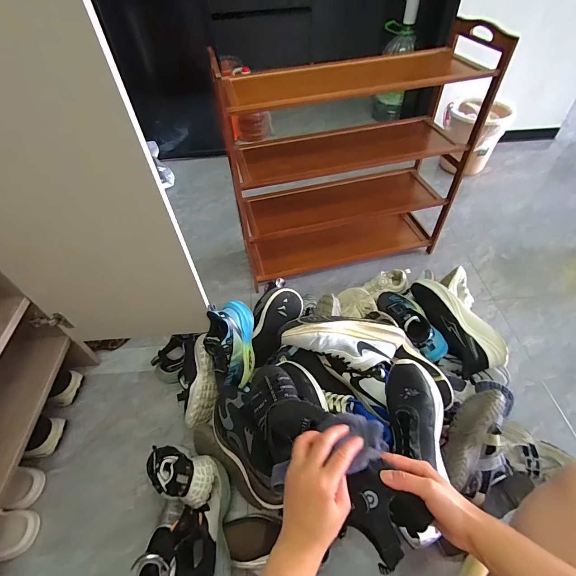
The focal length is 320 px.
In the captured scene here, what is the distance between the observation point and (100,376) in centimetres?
92.0

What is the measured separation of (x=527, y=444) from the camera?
0.676 metres

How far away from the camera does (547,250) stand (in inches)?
45.12

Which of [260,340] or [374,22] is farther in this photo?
[374,22]

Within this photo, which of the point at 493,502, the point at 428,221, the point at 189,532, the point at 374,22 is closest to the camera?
the point at 189,532

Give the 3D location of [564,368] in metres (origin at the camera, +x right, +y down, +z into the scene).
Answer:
(0.754, 0.220, 0.882)

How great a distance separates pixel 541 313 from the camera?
3.231 feet

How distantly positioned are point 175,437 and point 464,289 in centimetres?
91.4

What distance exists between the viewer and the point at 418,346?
783 millimetres

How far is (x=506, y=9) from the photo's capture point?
1.499 m

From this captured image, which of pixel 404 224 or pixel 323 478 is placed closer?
pixel 323 478

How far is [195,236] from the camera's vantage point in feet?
4.161

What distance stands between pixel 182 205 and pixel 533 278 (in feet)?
4.583

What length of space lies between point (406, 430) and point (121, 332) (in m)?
0.779

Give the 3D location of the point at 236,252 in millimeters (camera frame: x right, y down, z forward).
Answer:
(-193, -132, 1216)

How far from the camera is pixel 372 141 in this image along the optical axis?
1.047 meters

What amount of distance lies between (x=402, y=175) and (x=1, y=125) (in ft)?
3.469

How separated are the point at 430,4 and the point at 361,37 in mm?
796

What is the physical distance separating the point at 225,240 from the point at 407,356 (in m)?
0.835

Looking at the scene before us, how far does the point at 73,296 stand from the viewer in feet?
2.544

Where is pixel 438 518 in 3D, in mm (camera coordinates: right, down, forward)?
(171, 261, 367)

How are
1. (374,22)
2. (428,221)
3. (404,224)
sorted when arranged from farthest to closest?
(374,22), (428,221), (404,224)
